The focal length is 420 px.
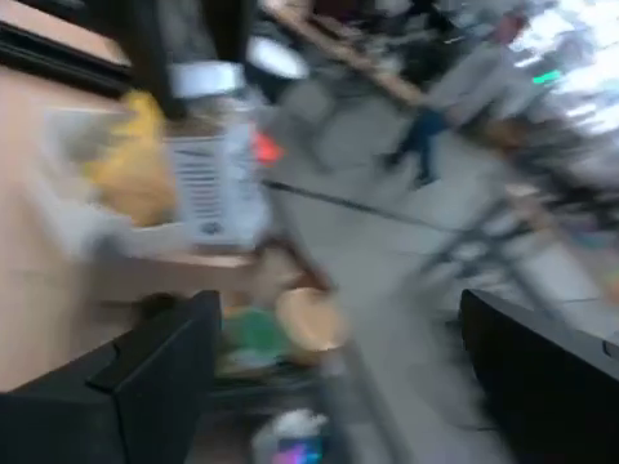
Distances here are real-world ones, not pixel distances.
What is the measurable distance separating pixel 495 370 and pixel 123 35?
0.198 m

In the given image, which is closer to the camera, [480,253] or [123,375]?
[123,375]

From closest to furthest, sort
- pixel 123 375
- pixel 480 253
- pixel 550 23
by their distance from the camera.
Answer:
pixel 123 375
pixel 480 253
pixel 550 23

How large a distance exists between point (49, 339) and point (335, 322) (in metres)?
0.232

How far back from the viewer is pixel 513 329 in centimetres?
8.4

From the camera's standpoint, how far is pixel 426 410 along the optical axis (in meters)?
1.934

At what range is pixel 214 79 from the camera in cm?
20.5

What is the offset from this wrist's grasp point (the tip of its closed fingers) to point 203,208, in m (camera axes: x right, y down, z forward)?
(-0.068, -0.033, 0.125)

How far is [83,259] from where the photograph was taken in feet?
1.207

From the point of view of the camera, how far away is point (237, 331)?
0.294 metres

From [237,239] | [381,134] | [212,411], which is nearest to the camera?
[237,239]

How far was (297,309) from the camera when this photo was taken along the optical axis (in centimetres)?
34.8

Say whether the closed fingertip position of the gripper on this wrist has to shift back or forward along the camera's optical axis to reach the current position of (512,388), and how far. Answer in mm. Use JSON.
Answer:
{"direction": "back", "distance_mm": 25}

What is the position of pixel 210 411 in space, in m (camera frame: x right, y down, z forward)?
(-0.074, 0.135, 0.308)

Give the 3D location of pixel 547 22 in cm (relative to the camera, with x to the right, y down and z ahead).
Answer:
(195.7, -172.7, 344.4)

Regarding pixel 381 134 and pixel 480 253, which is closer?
pixel 480 253

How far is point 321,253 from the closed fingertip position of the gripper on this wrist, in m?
2.227

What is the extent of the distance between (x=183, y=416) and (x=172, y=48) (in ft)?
0.549

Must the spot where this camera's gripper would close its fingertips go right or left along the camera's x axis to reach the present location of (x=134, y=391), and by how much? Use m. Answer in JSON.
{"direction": "left", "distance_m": 0.034}

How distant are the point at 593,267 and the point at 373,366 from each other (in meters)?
1.753

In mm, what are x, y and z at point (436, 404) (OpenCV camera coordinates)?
(615, 836, 2018)

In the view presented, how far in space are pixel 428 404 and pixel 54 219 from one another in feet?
6.510

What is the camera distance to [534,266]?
10.175ft

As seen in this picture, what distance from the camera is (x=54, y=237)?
0.372 m

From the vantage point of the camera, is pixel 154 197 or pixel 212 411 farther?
pixel 154 197

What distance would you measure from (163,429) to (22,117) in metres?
0.513

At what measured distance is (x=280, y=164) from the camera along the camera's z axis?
9.263 feet
